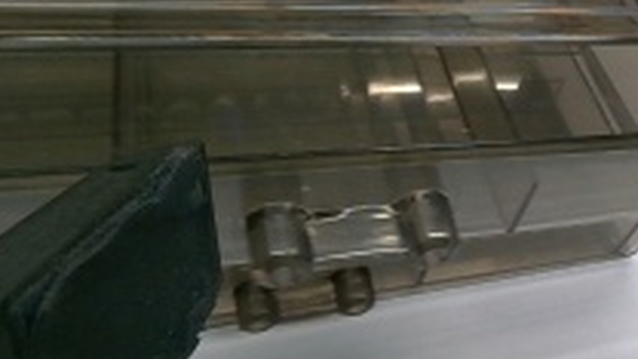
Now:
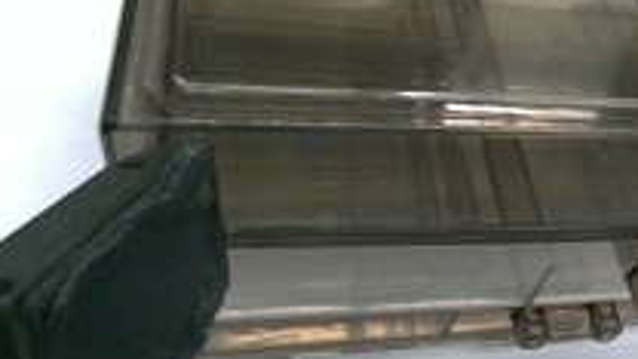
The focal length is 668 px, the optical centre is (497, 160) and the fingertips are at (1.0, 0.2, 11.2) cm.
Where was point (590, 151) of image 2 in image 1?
[243, 67]
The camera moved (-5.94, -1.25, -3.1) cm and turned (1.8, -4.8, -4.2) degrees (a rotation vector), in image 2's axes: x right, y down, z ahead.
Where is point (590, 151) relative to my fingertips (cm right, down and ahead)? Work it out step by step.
Match in image 1: (243, 67)
Lens distortion: small
Without the rotation = (243, 67) rotated by (-1.8, 4.8, 4.2) degrees = (312, 75)
Shift in x = 312 − 590 = -278 px
Pixels from centre = 312 − 497 = -185 px
Depth = (focal length × move right − pixels from centre × move ahead) ÷ shift = (668 × (-5.94) − (-185) × (-3.1)) ÷ (-278) = (-3967.92 − 573.5) ÷ (-278) = -4541.42 ÷ (-278) = 16.3 cm
Right of the camera = (x − centre x) × depth ÷ focal length = (590 − 497) × 16.3 ÷ 668 = 2.3 cm
Down from the camera = (y − centre y) × depth ÷ focal length = (151 − 160) × 16.3 ÷ 668 = -0.2 cm
From the fingertips = (right, down, depth) − fingertips = (2.3, -0.2, 16.3) − (1.0, 0.2, 11.2) = (1.3, -0.4, 5.1) cm
If I closed now, would that point be between the fingertips? no
